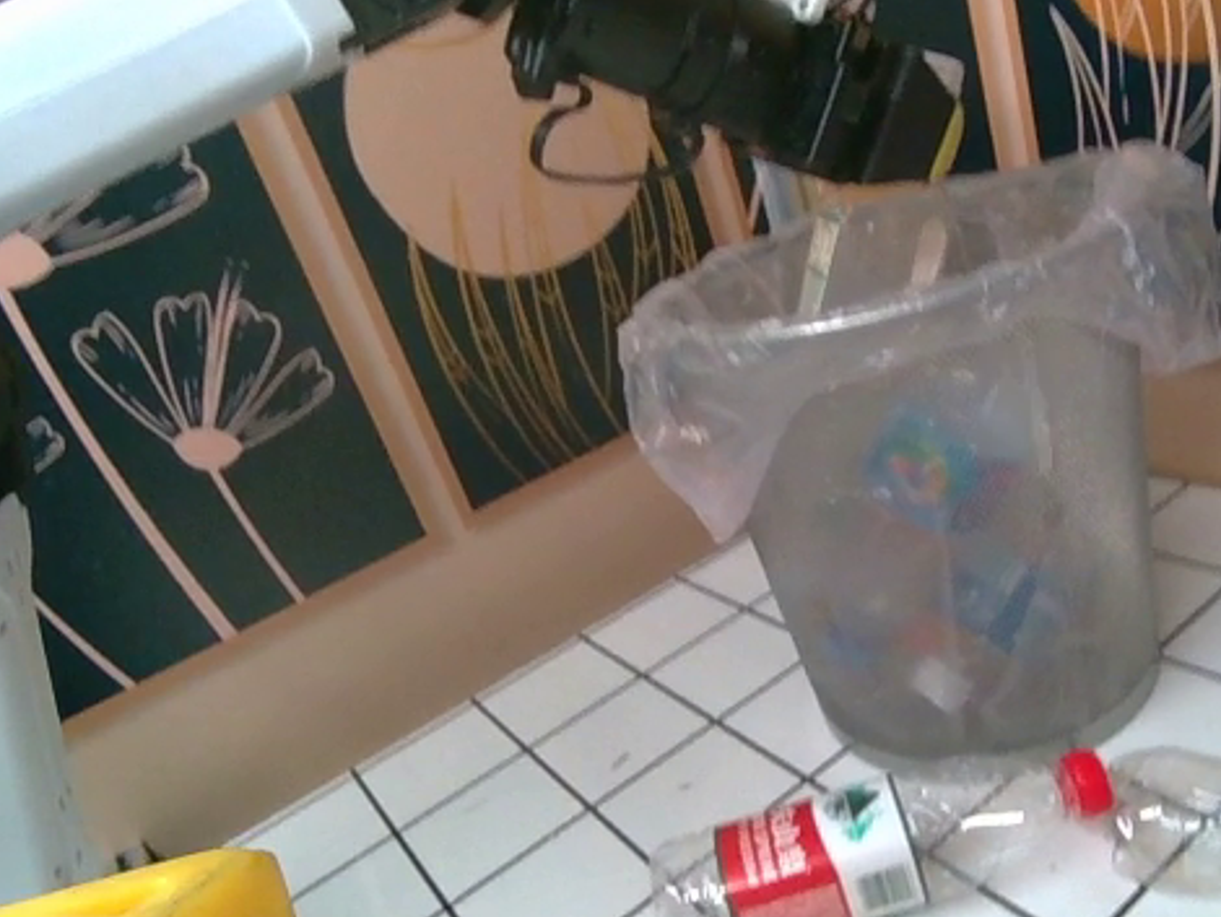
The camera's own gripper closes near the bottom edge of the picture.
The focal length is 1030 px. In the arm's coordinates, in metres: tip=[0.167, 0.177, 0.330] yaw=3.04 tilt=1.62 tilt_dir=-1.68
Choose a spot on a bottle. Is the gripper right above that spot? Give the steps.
Bottle: at (806, 871)
Going straight down, the gripper lands: below the image
Offset right in the image ≈ -0.057 m
Offset up in the image ≈ 0.296 m
Image right, in the arm's axes = (cos(yaw), sin(yaw)) = (cos(3.04), sin(3.04)) = (-0.995, 0.101)
Image up, in the arm's axes = (-sin(yaw), cos(yaw)) = (-0.101, -0.995)
Move = offset right × image right + offset up × image up = -0.057 × (-0.995, 0.101) + 0.296 × (-0.101, -0.995) = (0.027, -0.300) m
Target = tip + move = (0.167, 0.177) + (0.027, -0.300) = (0.194, -0.123) m
Distance to move = √(0.027² + (-0.300)²) = 0.301 m
Lined up (within 0.02 m)? 0.301 ≥ 0.02, so no
